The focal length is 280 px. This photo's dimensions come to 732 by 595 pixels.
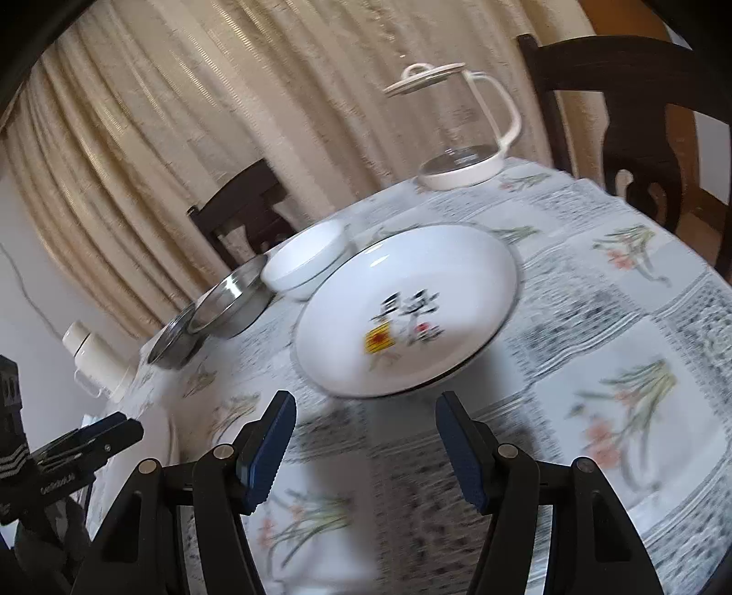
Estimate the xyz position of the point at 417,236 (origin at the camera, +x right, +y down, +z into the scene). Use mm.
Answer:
(46, -80, 251)

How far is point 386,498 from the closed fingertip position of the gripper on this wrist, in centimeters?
6.1

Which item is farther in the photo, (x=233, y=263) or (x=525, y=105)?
(x=233, y=263)

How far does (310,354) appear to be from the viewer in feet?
0.692

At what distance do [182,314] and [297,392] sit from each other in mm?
378

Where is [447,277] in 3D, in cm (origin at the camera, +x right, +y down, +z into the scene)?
(6.6, -3.7, 22.5)

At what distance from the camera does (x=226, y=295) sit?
0.422 metres

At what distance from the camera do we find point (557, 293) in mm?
167

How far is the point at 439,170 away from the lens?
1.231 feet

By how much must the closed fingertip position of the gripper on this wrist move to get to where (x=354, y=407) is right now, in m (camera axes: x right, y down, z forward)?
(-0.010, 0.022, 0.060)

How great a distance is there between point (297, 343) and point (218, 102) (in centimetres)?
83.0

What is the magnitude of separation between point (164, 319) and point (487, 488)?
122.1 centimetres

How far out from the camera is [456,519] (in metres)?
0.108

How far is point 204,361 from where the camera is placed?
14.63 inches

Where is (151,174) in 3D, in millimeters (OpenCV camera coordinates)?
(-713, -488, 627)

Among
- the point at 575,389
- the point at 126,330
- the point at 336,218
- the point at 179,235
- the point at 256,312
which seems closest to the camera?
the point at 575,389

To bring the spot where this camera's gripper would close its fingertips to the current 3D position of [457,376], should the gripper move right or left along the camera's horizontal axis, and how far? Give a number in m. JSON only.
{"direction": "right", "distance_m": 0.054}

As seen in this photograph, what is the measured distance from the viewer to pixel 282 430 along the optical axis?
0.094 metres

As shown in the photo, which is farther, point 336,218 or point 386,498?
point 336,218

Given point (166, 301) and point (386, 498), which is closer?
point (386, 498)

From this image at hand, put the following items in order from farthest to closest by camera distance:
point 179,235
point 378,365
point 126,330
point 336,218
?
point 126,330 > point 179,235 > point 336,218 > point 378,365

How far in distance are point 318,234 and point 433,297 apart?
7.87 inches

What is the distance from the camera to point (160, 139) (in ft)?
1.893

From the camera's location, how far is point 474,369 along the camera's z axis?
0.163 meters

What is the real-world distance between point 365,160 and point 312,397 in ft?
2.142

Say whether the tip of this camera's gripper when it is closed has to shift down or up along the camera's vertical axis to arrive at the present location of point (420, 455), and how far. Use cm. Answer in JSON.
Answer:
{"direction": "down", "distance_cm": 3.8}

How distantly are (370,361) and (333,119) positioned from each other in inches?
26.20
